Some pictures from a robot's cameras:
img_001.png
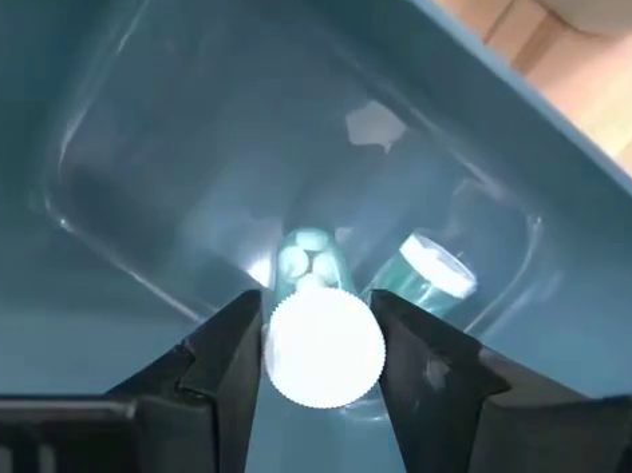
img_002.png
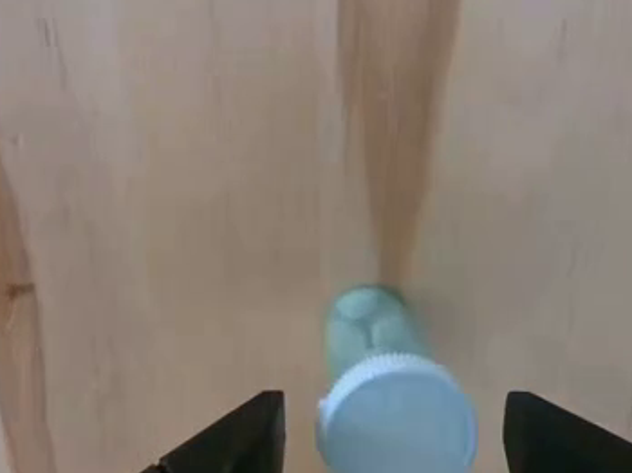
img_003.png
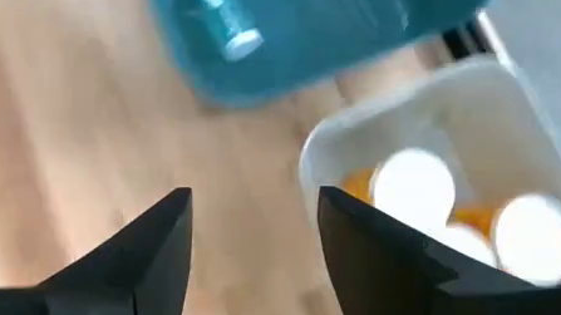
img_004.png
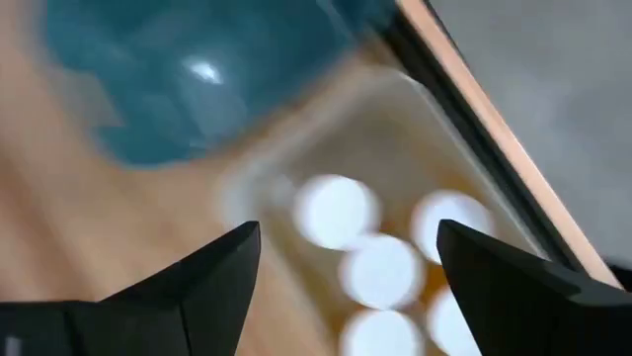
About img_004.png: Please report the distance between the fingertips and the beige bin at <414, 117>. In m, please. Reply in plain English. Straight-line range from the fingertips to the beige bin at <414, 117>: 0.174 m.
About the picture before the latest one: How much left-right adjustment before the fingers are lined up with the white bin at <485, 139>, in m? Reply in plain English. Compared with the fingertips, the white bin at <485, 139> sits off to the side by 0.161 m right.
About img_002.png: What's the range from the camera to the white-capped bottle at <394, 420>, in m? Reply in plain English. The depth of the white-capped bottle at <394, 420> is 0.085 m.
